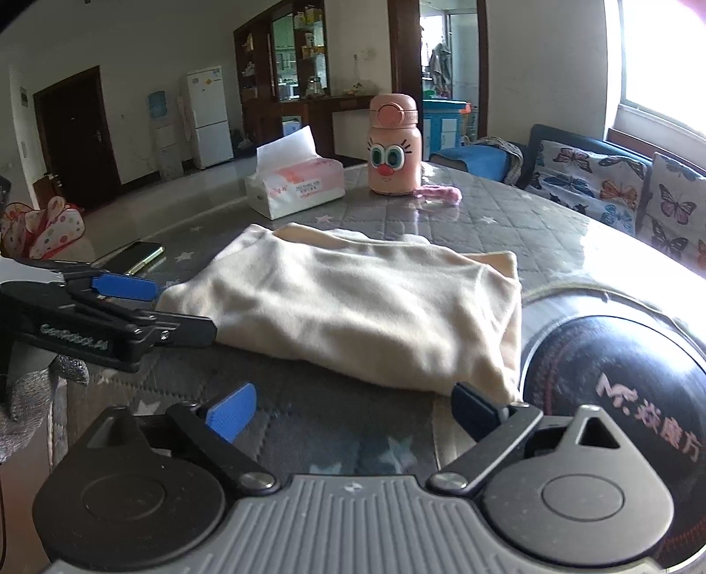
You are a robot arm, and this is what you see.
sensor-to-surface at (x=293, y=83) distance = 355.7 centimetres
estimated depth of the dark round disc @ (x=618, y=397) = 16.8 centimetres
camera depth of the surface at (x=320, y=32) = 251.0 centimetres
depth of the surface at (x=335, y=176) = 43.7 centimetres
